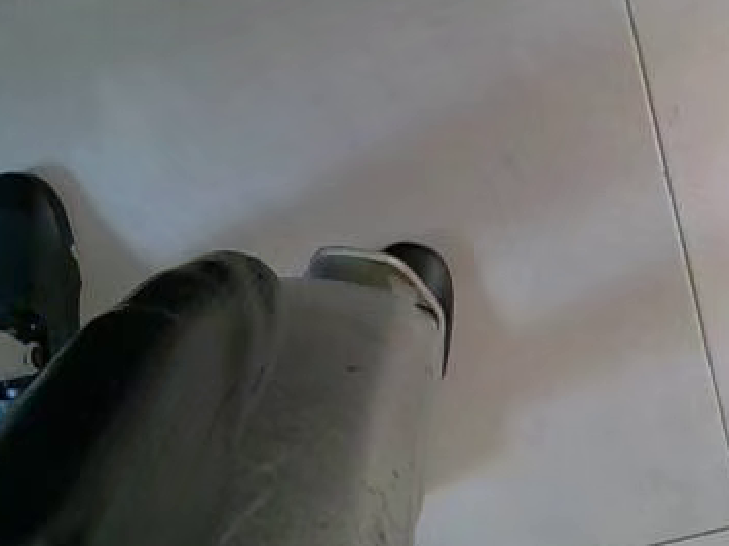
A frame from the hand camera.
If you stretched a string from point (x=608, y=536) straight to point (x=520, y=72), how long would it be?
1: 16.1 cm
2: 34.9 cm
2
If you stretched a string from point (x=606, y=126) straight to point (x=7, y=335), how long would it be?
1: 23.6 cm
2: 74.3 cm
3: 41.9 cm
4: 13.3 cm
3
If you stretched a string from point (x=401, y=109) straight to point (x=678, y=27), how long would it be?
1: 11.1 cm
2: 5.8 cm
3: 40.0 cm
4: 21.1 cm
4
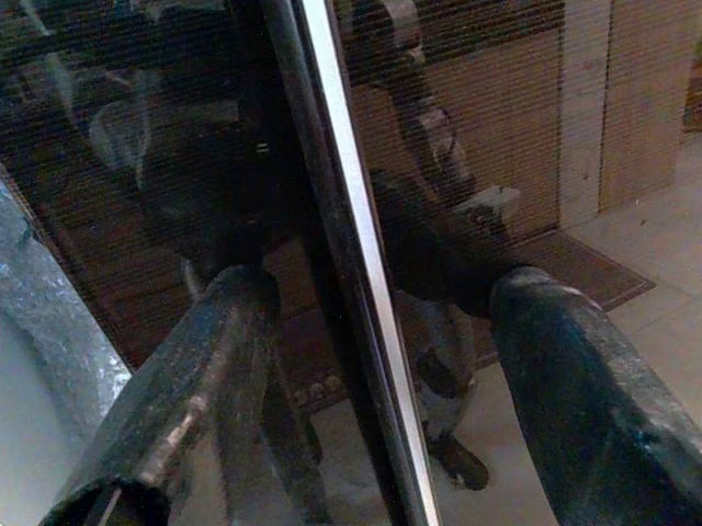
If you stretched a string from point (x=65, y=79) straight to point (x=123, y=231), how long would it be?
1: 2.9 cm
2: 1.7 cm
1
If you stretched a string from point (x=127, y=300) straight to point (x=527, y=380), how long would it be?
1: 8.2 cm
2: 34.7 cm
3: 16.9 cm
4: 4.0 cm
1
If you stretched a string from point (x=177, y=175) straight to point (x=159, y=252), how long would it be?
1.7 cm.
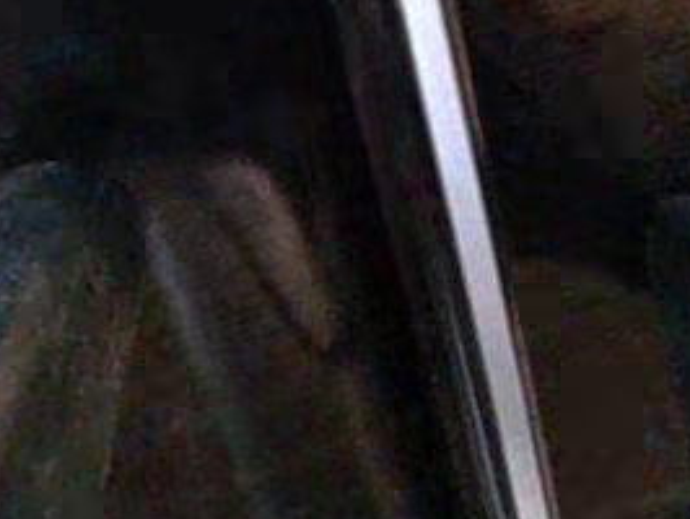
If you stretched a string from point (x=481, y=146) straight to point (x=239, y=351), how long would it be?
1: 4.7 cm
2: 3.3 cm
2
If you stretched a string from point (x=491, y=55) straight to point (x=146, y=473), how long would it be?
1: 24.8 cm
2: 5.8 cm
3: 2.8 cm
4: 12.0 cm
2
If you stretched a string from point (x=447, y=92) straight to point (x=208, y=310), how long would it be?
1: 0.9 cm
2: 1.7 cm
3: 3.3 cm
3
